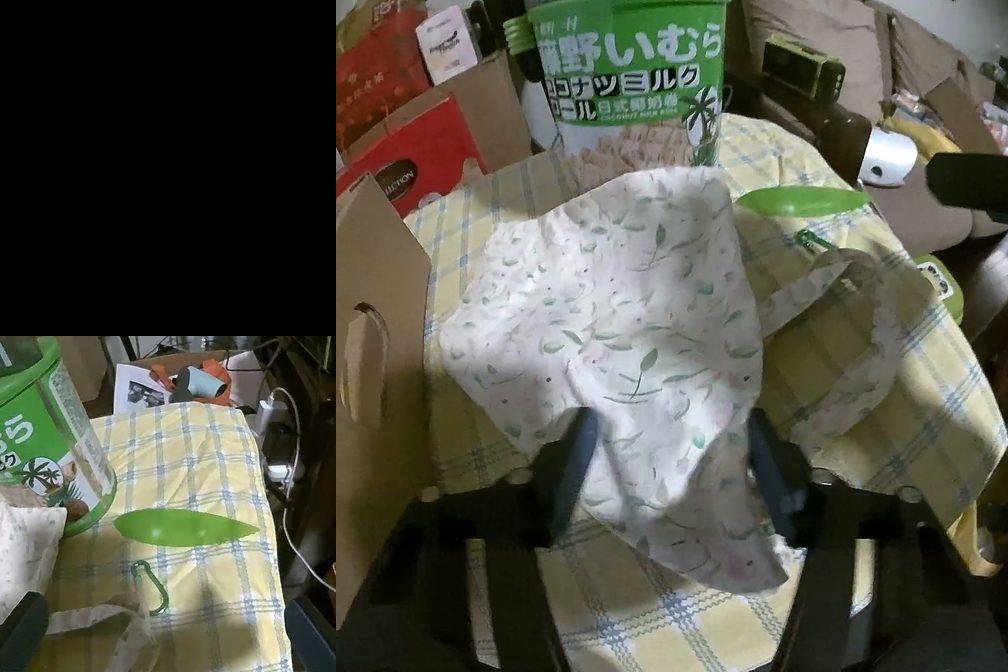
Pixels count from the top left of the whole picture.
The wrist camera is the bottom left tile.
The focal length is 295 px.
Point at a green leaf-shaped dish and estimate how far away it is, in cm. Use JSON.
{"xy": [184, 528], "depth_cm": 22.8}
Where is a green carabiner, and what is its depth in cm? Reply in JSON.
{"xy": [150, 586], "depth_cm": 20.8}
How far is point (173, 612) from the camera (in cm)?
19.3
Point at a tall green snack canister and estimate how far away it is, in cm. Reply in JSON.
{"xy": [26, 428], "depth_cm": 16.2}
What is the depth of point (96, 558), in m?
0.231
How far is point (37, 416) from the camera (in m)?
0.163
